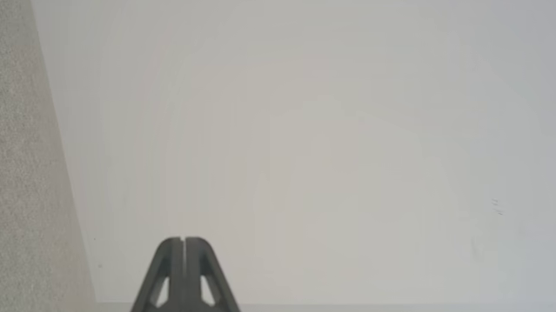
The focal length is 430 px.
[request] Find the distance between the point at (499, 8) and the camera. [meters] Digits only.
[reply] 0.470
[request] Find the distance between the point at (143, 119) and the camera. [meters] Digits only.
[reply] 0.469
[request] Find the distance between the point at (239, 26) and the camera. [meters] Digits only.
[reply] 0.439
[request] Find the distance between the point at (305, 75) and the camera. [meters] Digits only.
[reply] 0.471
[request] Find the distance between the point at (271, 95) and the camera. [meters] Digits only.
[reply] 0.479
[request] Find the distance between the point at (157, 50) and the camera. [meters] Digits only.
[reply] 0.434
